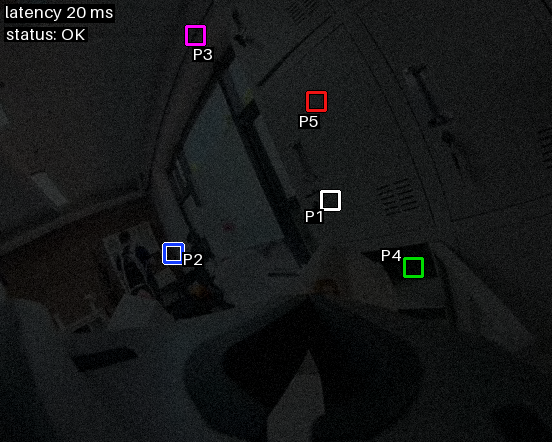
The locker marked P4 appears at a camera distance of 50.4 centimeters.
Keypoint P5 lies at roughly 34.4 centimeters from the camera.
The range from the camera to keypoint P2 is 404.9 centimeters.
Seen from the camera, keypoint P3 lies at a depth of 118.6 centimeters.
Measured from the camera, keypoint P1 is 41.7 centimeters away.
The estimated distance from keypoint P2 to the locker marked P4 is 443.2 centimeters.
